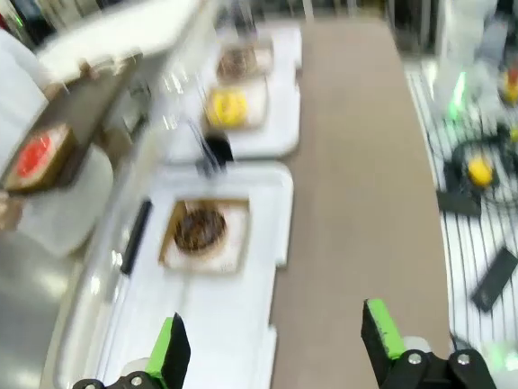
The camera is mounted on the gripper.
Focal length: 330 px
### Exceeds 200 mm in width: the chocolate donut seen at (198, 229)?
No.

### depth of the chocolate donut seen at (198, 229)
540 mm.

